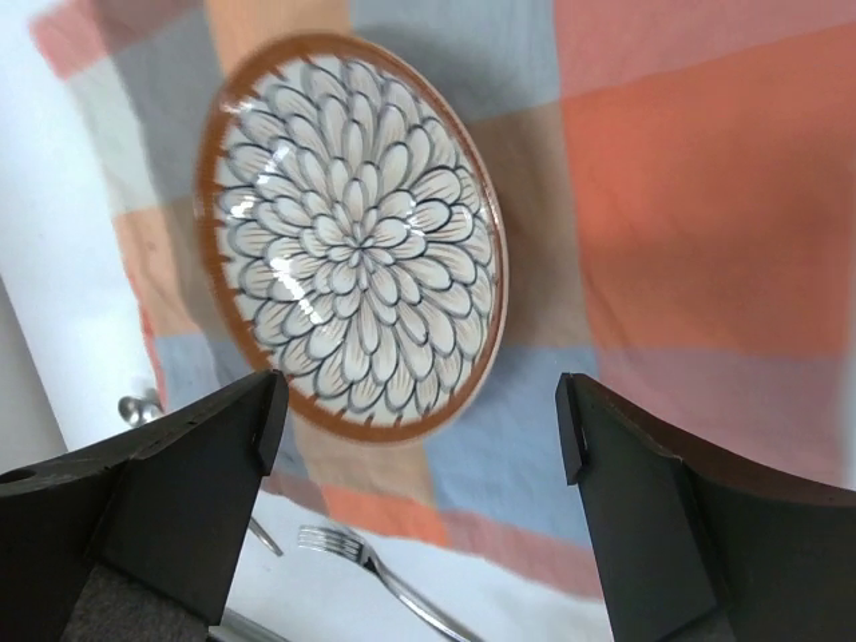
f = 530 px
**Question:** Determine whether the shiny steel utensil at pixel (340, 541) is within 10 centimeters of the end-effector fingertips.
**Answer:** No

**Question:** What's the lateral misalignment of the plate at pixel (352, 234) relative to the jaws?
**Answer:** Left: 4 centimeters

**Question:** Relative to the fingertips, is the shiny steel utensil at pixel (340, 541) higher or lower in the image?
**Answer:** Lower

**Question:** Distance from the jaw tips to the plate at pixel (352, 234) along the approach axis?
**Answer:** 14 centimeters

